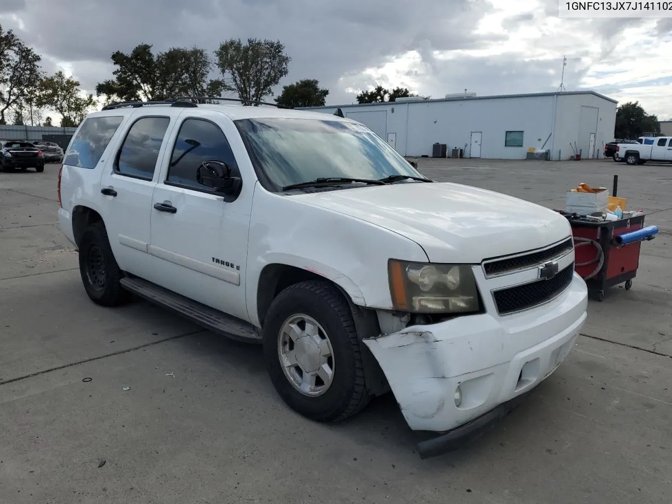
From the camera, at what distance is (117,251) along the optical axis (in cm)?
502

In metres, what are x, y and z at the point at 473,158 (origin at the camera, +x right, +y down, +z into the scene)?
(10.89, -7.40, 44.36)

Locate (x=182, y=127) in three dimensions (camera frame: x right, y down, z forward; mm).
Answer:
(-1191, -968, 4357)

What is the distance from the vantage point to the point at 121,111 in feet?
17.4

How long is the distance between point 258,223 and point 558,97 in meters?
41.6

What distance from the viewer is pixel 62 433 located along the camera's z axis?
323 cm

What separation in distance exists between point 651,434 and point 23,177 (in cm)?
2489

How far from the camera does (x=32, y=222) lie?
11001 millimetres

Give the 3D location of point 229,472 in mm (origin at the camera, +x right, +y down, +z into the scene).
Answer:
(-544, 1132, 2872)

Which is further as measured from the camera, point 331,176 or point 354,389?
point 331,176

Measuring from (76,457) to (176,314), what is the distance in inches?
56.9

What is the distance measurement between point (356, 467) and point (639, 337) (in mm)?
3203

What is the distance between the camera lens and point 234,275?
12.2ft

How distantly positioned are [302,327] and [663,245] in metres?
7.89

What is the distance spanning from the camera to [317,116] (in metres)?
4.59

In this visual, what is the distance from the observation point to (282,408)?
140 inches

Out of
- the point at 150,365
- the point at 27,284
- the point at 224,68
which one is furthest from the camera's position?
the point at 224,68

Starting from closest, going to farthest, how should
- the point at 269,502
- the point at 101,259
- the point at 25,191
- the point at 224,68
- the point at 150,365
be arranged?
1. the point at 269,502
2. the point at 150,365
3. the point at 101,259
4. the point at 25,191
5. the point at 224,68

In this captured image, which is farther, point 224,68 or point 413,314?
point 224,68

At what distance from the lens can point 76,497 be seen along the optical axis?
8.76 ft

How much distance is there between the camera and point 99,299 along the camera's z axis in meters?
5.46

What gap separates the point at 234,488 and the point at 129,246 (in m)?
2.70

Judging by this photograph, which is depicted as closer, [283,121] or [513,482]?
[513,482]
